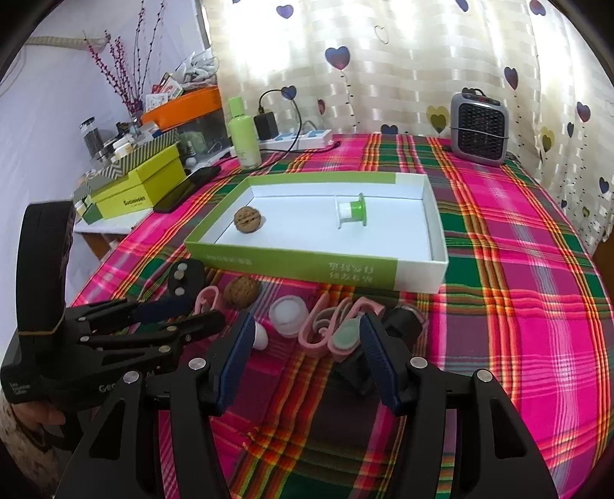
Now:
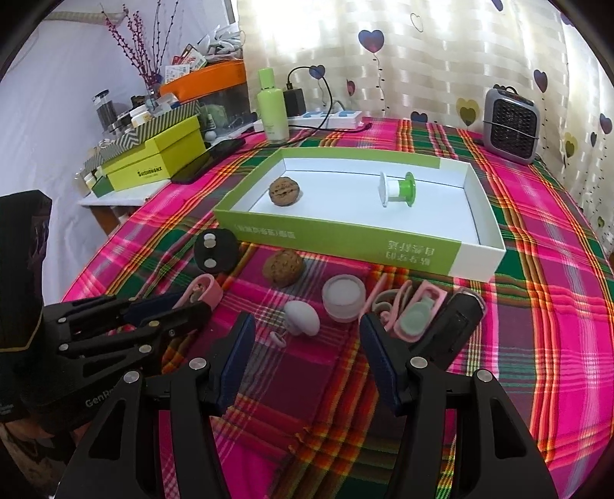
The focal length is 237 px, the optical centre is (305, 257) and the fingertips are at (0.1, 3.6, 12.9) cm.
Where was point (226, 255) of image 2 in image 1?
[195, 282]
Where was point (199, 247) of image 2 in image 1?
[171, 277]
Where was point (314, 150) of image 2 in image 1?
[278, 177]
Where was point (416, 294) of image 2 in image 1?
[351, 311]
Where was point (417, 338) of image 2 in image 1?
[349, 352]
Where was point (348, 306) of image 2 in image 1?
[291, 323]
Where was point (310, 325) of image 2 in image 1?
[260, 341]
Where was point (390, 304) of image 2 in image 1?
[329, 321]
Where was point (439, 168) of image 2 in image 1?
[396, 183]
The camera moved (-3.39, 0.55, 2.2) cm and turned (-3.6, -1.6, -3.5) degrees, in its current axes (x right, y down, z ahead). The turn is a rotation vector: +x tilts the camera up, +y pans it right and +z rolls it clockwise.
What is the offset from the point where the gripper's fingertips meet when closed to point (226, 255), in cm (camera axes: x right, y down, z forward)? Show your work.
In image 1: (195, 282)
Lens distortion: too large to triangulate
Depth ≈ 19.2 cm
Right of the camera ≈ -6.6 cm
Down from the camera ≈ -0.2 cm
From the fingertips = (right, down, depth) − fingertips = (-6.6, -0.2, 19.2) − (0.1, 3.6, 12.9) = (-6.7, -3.8, 6.3) cm
Is that point where the fingertips would close? no
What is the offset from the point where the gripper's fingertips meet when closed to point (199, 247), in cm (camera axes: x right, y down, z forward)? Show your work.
In image 1: (171, 277)
Lens distortion: too large to triangulate
Depth ≈ 19.1 cm
Right of the camera ≈ -9.2 cm
Down from the camera ≈ -0.9 cm
From the fingertips = (right, down, depth) − fingertips = (-9.2, -0.9, 19.1) − (0.1, 3.6, 12.9) = (-9.3, -4.5, 6.2) cm
Is that point where the fingertips would close? no
